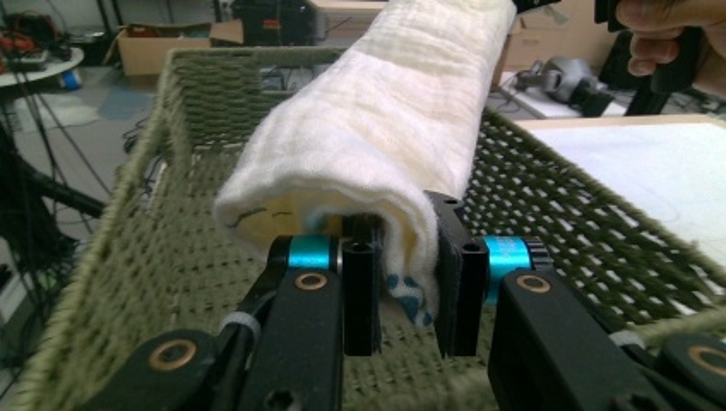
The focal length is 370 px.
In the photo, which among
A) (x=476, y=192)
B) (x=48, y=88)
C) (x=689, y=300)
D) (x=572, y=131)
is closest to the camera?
(x=689, y=300)

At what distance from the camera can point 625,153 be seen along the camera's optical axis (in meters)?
0.531

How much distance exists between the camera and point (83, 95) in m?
2.150

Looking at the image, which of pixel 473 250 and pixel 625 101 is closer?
pixel 473 250

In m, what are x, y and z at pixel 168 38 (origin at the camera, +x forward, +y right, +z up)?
(2.123, -1.120, 0.962)

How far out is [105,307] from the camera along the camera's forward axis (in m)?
0.159

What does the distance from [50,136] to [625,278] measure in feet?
7.534

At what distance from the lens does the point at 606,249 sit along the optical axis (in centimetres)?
20.8

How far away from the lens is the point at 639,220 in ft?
0.627

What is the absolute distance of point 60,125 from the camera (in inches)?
70.80

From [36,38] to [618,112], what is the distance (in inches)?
135.94

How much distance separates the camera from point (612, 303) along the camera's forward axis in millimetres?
205

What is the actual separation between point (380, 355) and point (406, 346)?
0.019 m

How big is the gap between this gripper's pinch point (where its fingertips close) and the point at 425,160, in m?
0.051

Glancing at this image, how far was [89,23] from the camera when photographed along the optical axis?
2439 mm

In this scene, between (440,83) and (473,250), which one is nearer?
(473,250)

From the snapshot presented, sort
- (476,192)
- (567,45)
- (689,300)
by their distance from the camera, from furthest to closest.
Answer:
(567,45) → (476,192) → (689,300)

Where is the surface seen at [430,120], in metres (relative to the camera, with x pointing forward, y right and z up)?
(0.178, 0.032, 0.041)

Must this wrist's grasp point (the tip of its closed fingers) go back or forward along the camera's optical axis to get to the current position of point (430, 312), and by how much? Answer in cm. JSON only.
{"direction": "back", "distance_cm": 2.3}

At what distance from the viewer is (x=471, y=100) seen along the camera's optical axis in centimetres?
19.4

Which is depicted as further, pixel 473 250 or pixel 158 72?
pixel 158 72

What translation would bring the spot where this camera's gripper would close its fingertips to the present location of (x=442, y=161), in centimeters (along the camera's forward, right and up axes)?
(4.7, 2.5, 2.6)

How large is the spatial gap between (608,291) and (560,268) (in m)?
0.034

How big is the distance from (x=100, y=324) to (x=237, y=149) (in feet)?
1.003

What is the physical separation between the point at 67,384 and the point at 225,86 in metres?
0.333

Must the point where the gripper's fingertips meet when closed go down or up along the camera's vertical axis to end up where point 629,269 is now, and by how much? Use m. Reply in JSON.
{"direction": "down", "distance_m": 0.026}

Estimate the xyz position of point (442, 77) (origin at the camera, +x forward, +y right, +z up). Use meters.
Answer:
(0.203, 0.043, 0.070)
